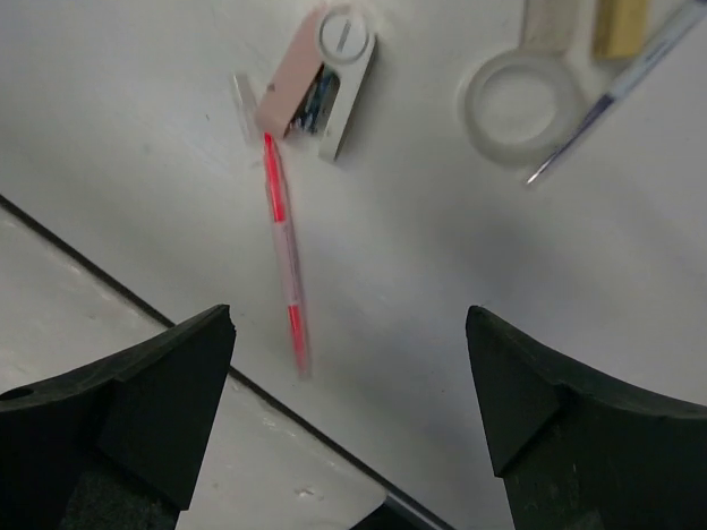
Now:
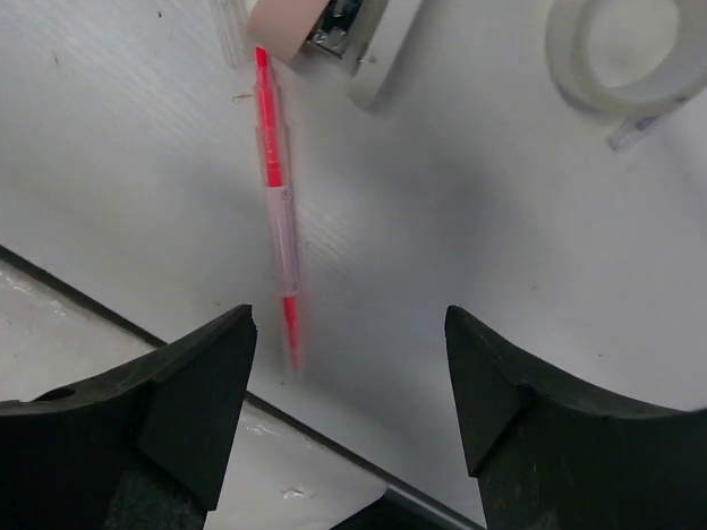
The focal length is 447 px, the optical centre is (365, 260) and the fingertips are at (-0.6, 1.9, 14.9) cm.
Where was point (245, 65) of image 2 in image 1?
[257, 143]
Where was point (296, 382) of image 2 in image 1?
[303, 383]
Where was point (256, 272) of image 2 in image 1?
[270, 285]
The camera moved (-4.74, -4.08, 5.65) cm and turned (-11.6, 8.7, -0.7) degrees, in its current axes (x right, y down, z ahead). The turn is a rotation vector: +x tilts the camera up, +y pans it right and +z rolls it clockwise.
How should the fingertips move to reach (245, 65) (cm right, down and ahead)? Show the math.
Match in image 1: (257, 143)
Lens distortion: small
With the camera's turn undone = (257, 143) rotated by (11.6, -8.7, 0.7) degrees = (172, 28)
Disparity in x = 172 - 245 = -73 px
Pixels from centre = 172 - 365 = -193 px
Depth = (focal length * move right - pixels from centre * move ahead) / disparity = (447 * (-4.74) - (-193) * 5.65) / (-73) = (-2118.78 - (-1090.45)) / (-73) = -1028.33 / (-73) = 14.1 cm
Right of the camera = (x - centre x) * depth / focal length = (245 - 365) * 14.1 / 447 = -3.8 cm
Down from the camera = (y - centre y) * depth / focal length = (65 - 260) * 14.1 / 447 = -6.2 cm
From the fingertips = (right, down, depth) - fingertips = (-3.8, -6.2, 14.1) - (-0.6, 1.9, 14.9) = (-3.2, -8.1, -0.8) cm
Between the fingers? no
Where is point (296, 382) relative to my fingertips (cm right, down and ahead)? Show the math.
Match in image 1: (303, 383)
Lens distortion: small
With the camera's turn undone = (303, 383) rotated by (11.6, -8.7, 0.7) degrees = (234, 291)
Disparity in y = 291 - 382 = -91 px
Pixels from centre = 291 - 260 = 31 px
Depth = (focal length * move down - pixels from centre * move ahead) / disparity = (447 * (-4.08) - 31 * 5.65) / (-91) = (-1823.76 - 175.15) / (-91) = -1998.91 / (-91) = 22.0 cm
Right of the camera = (x - centre x) * depth / focal length = (296 - 365) * 22.0 / 447 = -3.4 cm
Down from the camera = (y - centre y) * depth / focal length = (382 - 260) * 22.0 / 447 = 6.0 cm
From the fingertips = (right, down, depth) - fingertips = (-3.4, 6.0, 22.0) - (-0.6, 1.9, 14.9) = (-2.8, 4.1, 7.1) cm
Between the fingers? no
